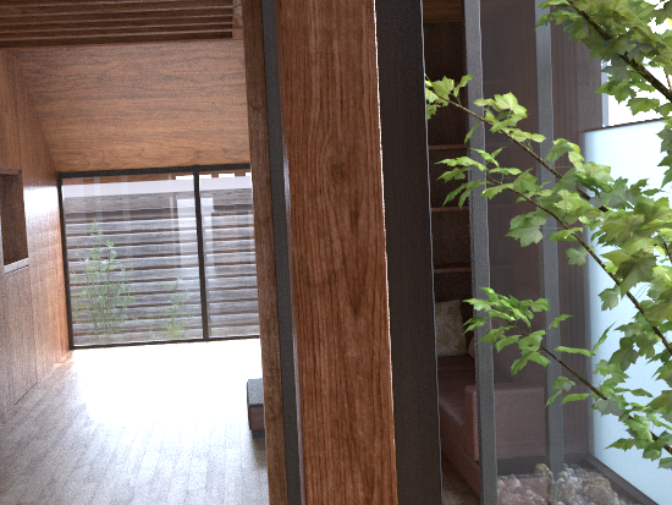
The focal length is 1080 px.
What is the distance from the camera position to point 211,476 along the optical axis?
5074mm

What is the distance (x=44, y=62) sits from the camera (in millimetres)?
8040

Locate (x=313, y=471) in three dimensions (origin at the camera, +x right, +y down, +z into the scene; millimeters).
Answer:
(-25, 237, 1170)

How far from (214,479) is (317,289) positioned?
4.02 m

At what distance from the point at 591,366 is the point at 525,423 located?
0.89 ft

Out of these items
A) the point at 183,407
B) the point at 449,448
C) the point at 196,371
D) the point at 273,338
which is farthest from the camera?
the point at 196,371

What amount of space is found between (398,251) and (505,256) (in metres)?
2.16

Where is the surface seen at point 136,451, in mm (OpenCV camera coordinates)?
(-1044, 1041, 5619)

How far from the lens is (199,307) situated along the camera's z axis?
9576mm

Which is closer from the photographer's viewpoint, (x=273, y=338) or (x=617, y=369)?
(x=617, y=369)

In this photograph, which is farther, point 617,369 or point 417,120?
point 617,369

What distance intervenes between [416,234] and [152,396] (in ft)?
20.0

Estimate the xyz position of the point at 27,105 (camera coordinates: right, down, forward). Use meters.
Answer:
(-2.33, -1.11, 8.16)

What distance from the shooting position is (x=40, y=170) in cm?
857

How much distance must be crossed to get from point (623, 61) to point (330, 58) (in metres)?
1.39

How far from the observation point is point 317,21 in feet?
3.75

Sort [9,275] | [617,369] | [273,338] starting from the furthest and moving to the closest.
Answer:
1. [9,275]
2. [273,338]
3. [617,369]

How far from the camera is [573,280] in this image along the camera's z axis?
3.36m

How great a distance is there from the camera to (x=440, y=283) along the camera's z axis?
7.13 meters

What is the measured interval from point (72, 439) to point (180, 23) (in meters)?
2.43

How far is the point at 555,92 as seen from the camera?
10.9 ft

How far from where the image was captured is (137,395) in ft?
23.5

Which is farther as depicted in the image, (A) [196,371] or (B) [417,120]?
(A) [196,371]
